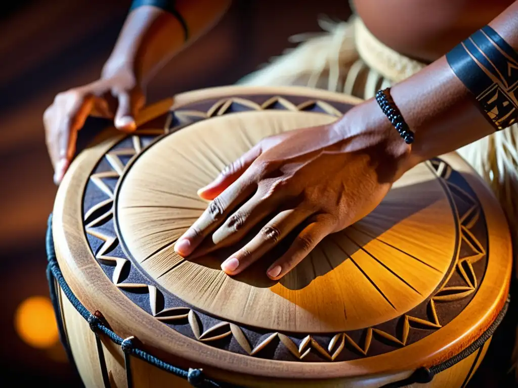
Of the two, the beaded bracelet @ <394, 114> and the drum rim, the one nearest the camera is the drum rim.
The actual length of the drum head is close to 371 mm.
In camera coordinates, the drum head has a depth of 650 mm.
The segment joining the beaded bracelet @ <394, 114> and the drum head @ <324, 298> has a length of 173 mm.
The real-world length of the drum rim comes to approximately 349 mm.
